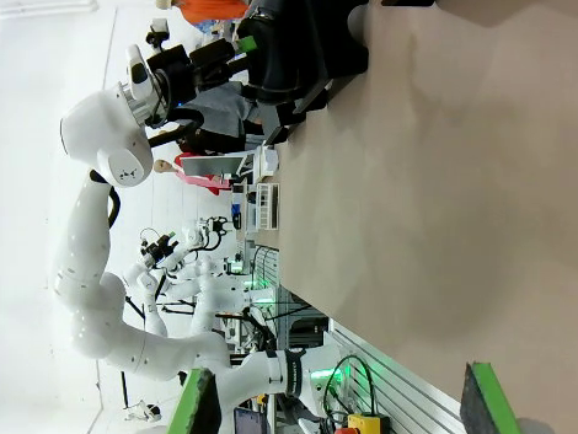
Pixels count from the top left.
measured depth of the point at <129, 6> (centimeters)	518
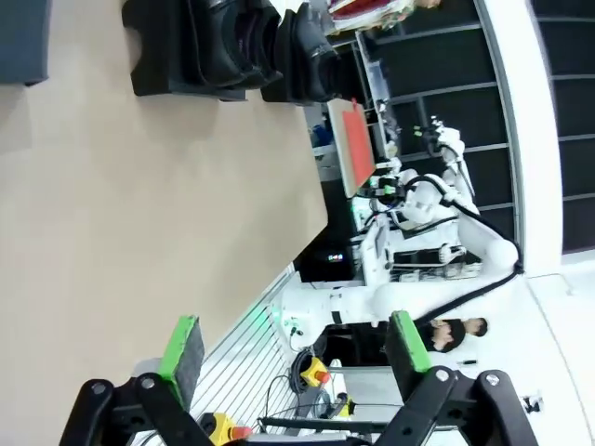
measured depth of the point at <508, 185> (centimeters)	384
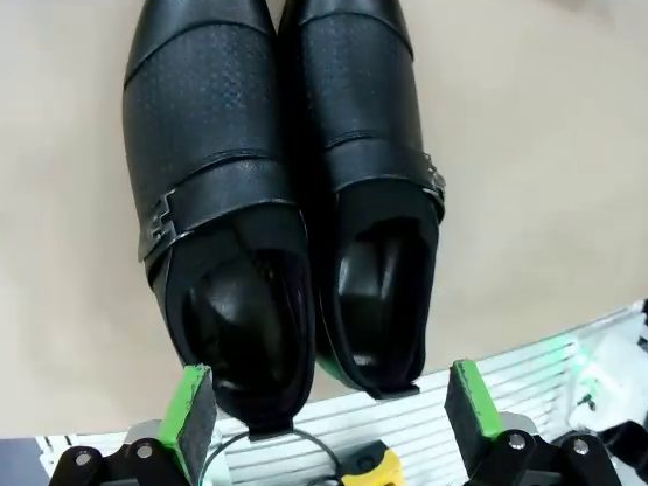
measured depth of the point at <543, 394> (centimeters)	64
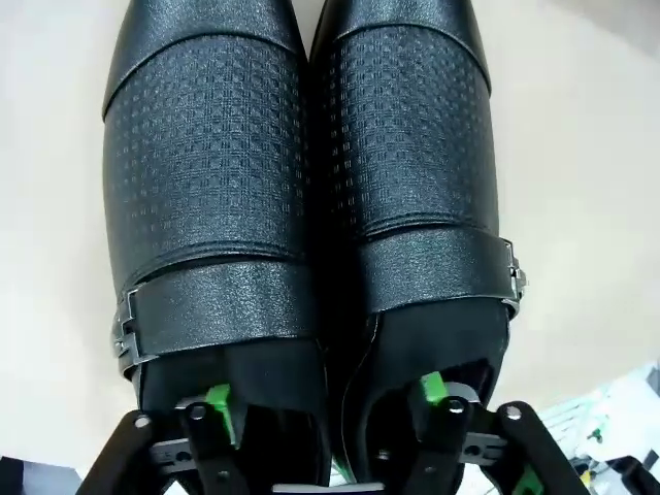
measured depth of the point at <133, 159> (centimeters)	11
